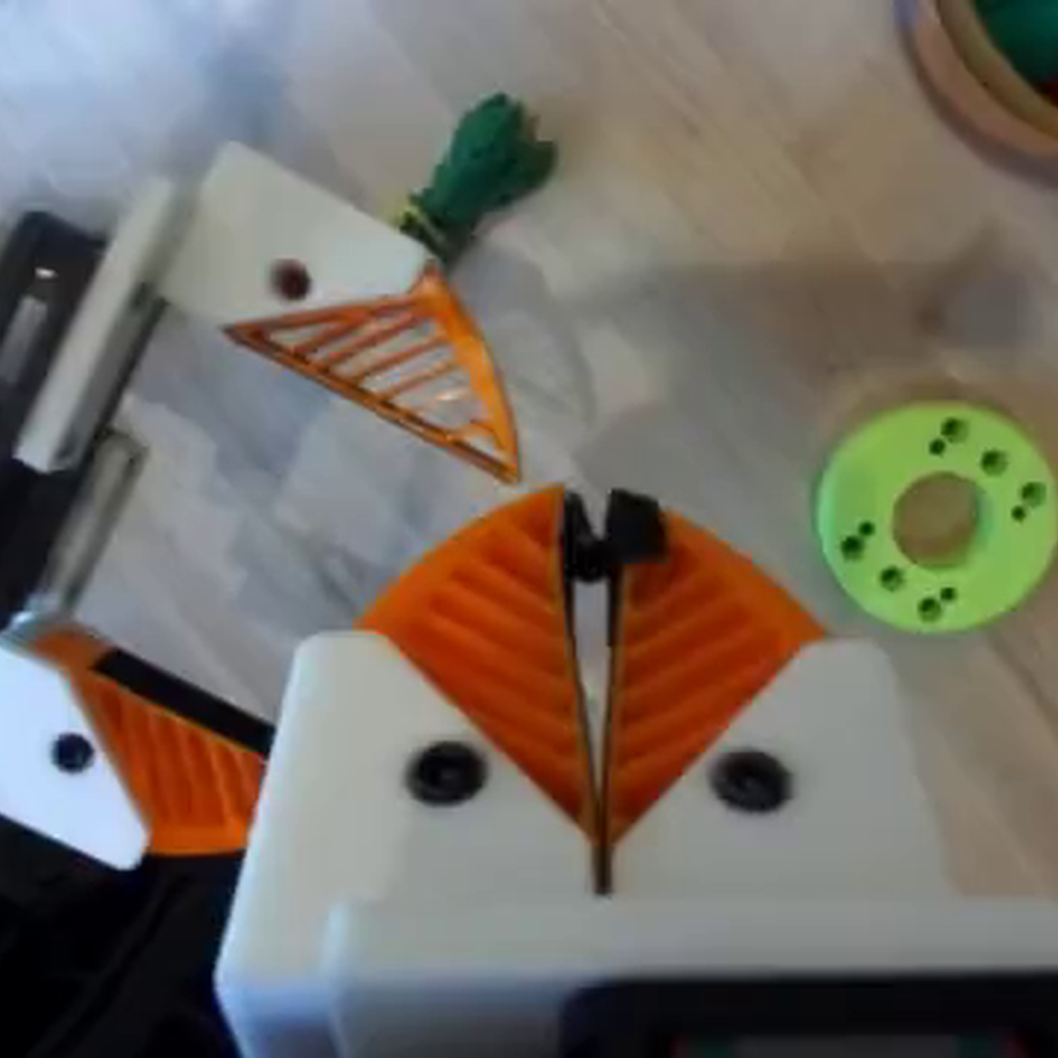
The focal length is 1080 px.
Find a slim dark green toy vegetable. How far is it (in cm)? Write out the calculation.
Pixel: (480, 163)
Edge pixels: (445, 150), (503, 208)
Apparent span = √((503 - 445)² + (208 - 150)²) = 82 px
Real span ≈ 2.9 cm
Distance = focal length × real span / apparent span = 1080 × 2.9 / 82 = 38.2 cm
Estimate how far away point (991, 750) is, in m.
0.442
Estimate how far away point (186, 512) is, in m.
0.443
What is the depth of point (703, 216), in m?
0.413
